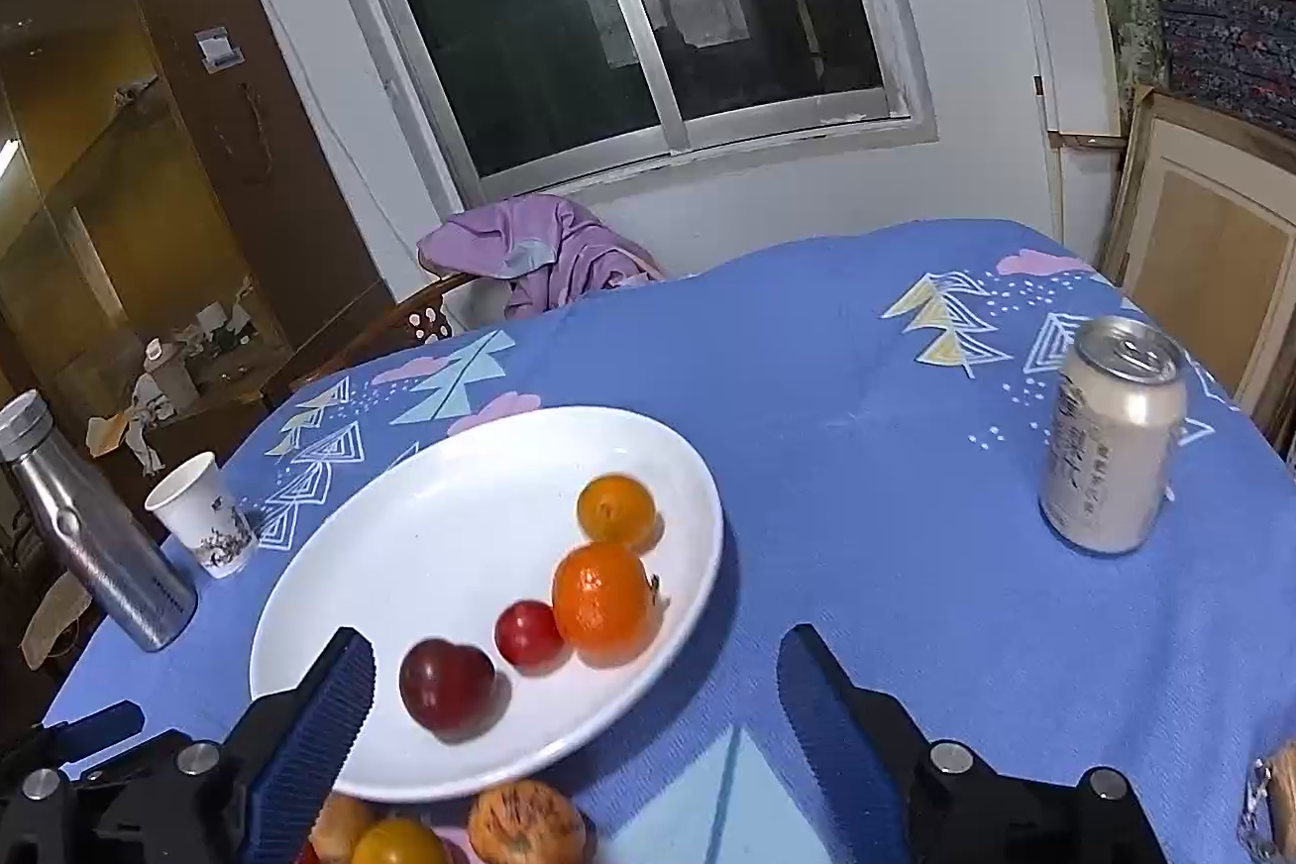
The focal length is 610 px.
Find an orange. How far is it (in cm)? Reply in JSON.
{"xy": [599, 586], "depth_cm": 23.2}
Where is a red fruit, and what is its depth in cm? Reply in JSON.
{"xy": [527, 635], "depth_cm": 24.6}
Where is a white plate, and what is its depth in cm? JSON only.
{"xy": [462, 532], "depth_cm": 36.4}
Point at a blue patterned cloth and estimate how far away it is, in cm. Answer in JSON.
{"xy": [863, 393], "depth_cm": 34.3}
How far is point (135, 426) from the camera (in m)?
1.25
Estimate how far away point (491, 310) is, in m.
1.37
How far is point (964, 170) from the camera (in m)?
1.03
